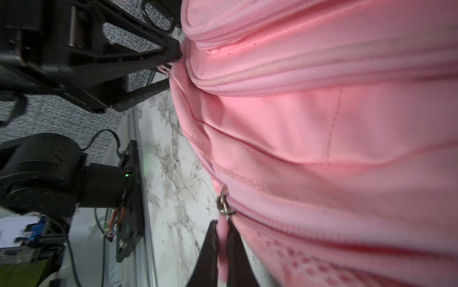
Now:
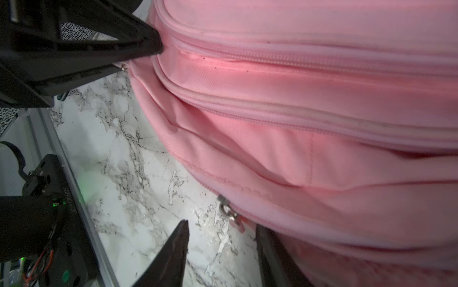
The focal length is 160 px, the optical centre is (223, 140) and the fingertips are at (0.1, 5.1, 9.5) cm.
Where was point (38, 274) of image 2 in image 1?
[116, 222]
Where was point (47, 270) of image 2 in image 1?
[120, 220]
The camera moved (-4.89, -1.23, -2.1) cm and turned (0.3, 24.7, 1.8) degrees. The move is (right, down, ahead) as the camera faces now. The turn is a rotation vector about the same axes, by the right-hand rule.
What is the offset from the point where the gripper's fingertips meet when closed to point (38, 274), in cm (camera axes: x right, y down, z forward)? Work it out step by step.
Same point in image 1: (116, 222)
Lens distortion: small
With the camera's turn undone = (116, 222) rotated by (-0.3, -24.7, -1.8) degrees = (-33, 278)
Parallax in x = -33 - 38 = -71 px
Pixels from centre = -33 - 223 = -256 px
Depth = (focal length * move right - pixels from centre * move ahead) / parallax = (160 * (-4.89) - (-256) * (-2.1)) / (-71) = (-782.4 - 537.6) / (-71) = -1320 / (-71) = 18.6 cm
Right of the camera ~ -21.6 cm
Down from the camera ~ 14.5 cm
From the fingertips = (right, down, depth) - fingertips = (-21.6, 14.5, 18.6) - (0.1, 5.1, 9.5) = (-21.7, 9.4, 9.1) cm
Between the fingers? no
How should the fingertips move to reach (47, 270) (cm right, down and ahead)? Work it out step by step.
Same point in image 1: (120, 220)
Lens distortion: small
With the camera's turn undone = (120, 220) rotated by (-0.3, -24.7, -1.8) degrees = (-24, 273)
Parallax in x = -24 - 47 = -71 px
Pixels from centre = -24 - 223 = -247 px
Depth = (focal length * move right - pixels from centre * move ahead) / parallax = (160 * (-4.89) - (-247) * (-2.1)) / (-71) = (-782.4 - 518.7) / (-71) = -1301.1 / (-71) = 18.3 cm
Right of the camera ~ -20.2 cm
Down from the camera ~ 13.8 cm
From the fingertips = (right, down, depth) - fingertips = (-20.2, 13.8, 18.3) - (0.1, 5.1, 9.5) = (-20.3, 8.7, 8.8) cm
Between the fingers? no
